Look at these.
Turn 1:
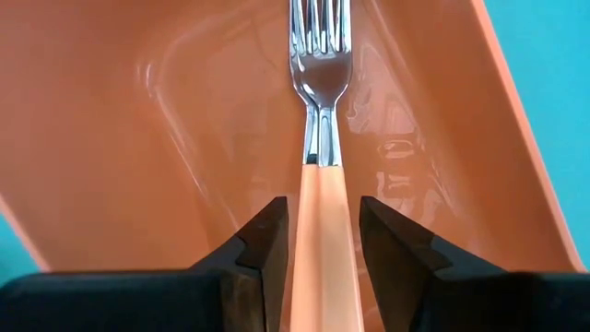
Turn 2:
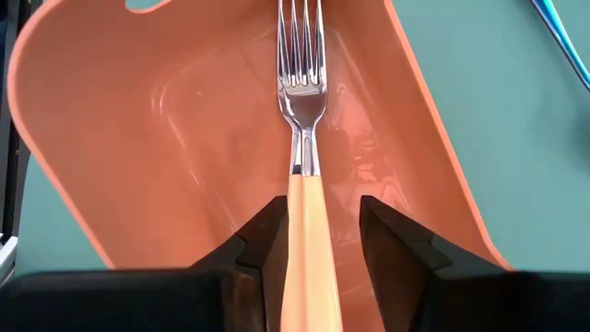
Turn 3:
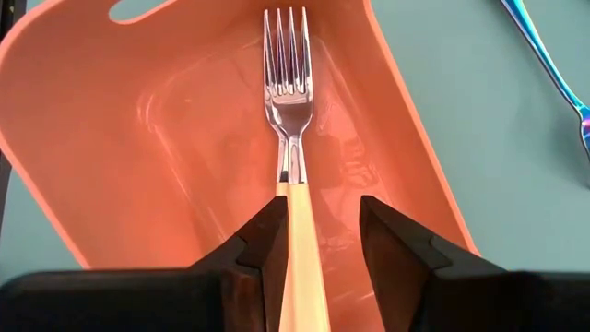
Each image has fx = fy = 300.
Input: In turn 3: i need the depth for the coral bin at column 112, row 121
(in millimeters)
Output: 147
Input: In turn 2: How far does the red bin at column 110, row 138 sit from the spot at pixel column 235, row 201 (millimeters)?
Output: 76
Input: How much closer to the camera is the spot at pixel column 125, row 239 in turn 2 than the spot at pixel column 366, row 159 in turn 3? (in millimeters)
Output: 57
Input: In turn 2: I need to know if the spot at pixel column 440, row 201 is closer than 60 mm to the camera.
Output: no
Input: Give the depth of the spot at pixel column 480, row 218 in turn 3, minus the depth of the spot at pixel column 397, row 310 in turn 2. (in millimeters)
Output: 114
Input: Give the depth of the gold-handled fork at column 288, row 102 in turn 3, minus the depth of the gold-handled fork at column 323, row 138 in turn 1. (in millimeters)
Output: 33
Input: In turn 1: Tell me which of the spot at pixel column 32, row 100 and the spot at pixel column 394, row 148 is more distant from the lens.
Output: spot at pixel column 394, row 148
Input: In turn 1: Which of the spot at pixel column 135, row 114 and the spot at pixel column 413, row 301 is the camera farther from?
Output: spot at pixel column 135, row 114
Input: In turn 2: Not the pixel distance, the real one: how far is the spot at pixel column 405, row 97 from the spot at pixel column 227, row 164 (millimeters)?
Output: 105
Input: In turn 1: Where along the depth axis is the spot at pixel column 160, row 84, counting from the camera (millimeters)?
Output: 144
